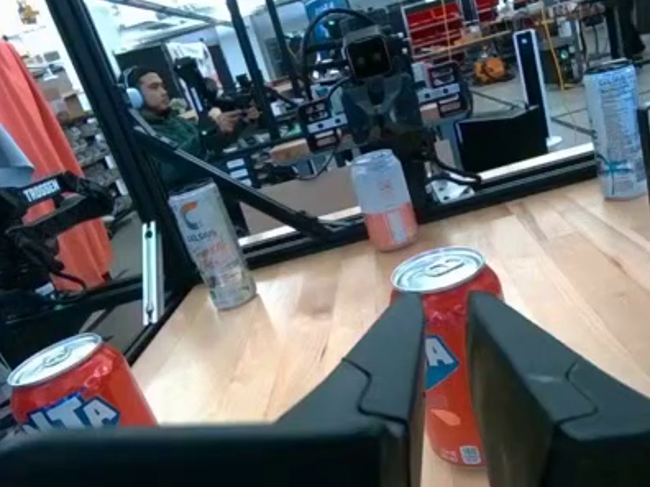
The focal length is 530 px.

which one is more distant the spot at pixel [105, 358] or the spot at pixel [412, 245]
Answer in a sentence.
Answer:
Looking at the spot at pixel [105, 358] and the spot at pixel [412, 245], the one further back is the spot at pixel [412, 245].
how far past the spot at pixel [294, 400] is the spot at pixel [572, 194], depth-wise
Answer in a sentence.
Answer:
Along the optical axis, the spot at pixel [572, 194] is offset behind the spot at pixel [294, 400] by 0.230m.
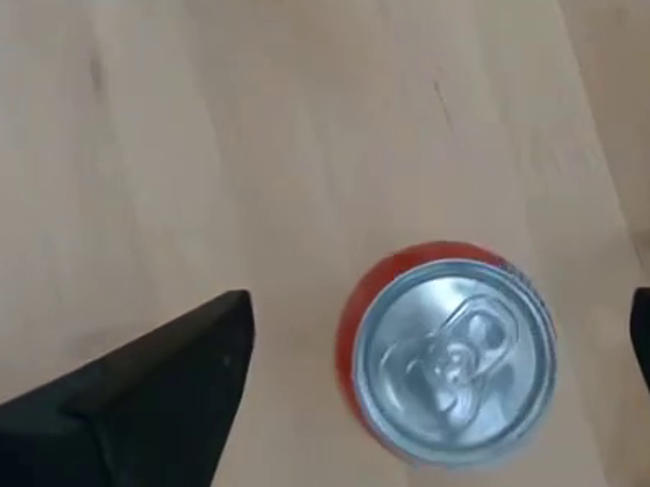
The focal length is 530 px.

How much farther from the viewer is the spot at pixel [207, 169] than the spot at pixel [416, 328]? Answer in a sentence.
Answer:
From the viewpoint, the spot at pixel [207, 169] is farther than the spot at pixel [416, 328] by approximately 0.137m.
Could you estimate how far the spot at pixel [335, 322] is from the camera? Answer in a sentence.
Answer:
The camera depth at the spot at pixel [335, 322] is 0.261m.
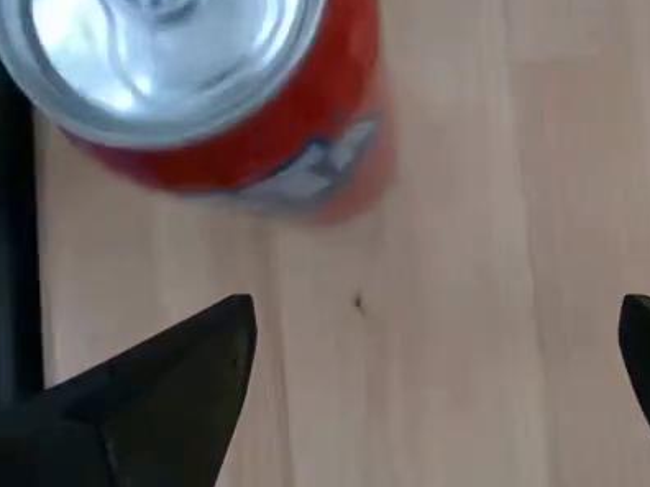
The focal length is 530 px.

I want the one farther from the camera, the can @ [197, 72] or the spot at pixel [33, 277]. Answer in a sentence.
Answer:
Given the can @ [197, 72] and the spot at pixel [33, 277], the farther one from the lens is the spot at pixel [33, 277].
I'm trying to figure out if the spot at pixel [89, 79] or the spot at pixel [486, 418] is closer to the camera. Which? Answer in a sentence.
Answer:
Out of the spot at pixel [89, 79] and the spot at pixel [486, 418], closest to the camera is the spot at pixel [89, 79].
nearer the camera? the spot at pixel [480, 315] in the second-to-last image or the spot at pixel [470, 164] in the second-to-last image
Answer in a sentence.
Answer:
Between the spot at pixel [480, 315] in the second-to-last image and the spot at pixel [470, 164] in the second-to-last image, the one more in the foreground is the spot at pixel [480, 315] in the second-to-last image.
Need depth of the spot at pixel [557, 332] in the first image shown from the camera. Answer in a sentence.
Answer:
The z-distance from the camera to the spot at pixel [557, 332] in the first image shown is 0.407m.
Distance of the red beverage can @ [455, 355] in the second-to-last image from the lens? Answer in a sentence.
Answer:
The z-distance from the camera to the red beverage can @ [455, 355] in the second-to-last image is 0.134m.
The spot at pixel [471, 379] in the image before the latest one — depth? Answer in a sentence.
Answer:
The picture puts the spot at pixel [471, 379] in the image before the latest one at a depth of 0.133m.
